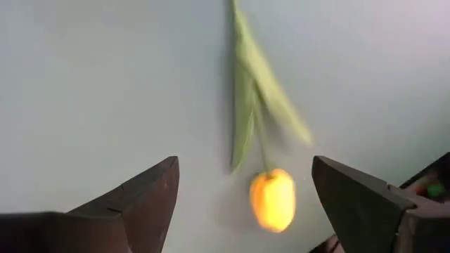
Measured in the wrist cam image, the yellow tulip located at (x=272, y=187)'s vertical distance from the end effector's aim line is 0.045 m down.
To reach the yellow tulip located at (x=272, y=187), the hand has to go right.
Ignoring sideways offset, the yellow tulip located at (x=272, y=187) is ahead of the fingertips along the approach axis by 0.045 m.
